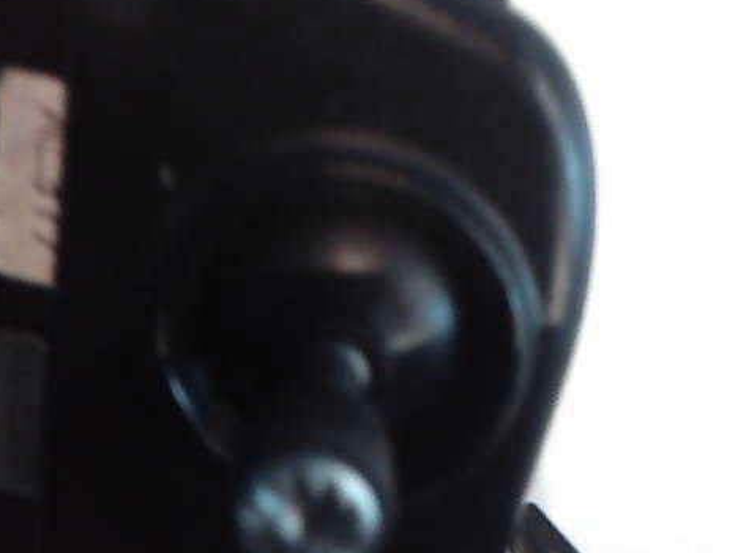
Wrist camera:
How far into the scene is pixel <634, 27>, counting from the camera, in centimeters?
The depth is 8.8cm.
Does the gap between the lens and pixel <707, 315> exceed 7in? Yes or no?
no
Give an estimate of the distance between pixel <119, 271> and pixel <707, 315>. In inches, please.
Somewhere around 3.1in.
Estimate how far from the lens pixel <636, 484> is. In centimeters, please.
Somewhere near 11.4cm.
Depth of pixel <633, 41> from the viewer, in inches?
Depth: 3.5in.
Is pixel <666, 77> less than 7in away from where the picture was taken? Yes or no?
yes
